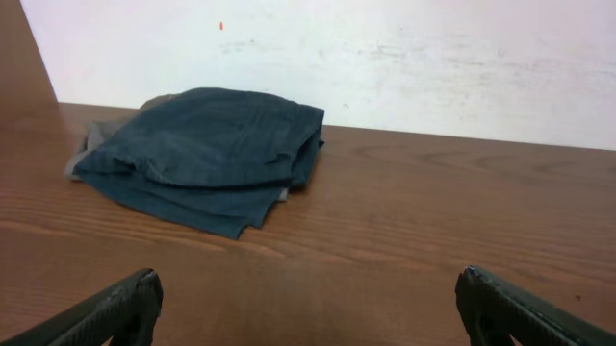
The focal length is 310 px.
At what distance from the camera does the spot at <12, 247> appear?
30.7 cm
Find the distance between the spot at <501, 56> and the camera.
52.9 cm
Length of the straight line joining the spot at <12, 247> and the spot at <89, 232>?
6.6 cm
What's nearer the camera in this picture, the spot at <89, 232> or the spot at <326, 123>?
The spot at <89, 232>
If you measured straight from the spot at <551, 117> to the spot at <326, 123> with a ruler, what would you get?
42.0 cm
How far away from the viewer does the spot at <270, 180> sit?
37.6 cm
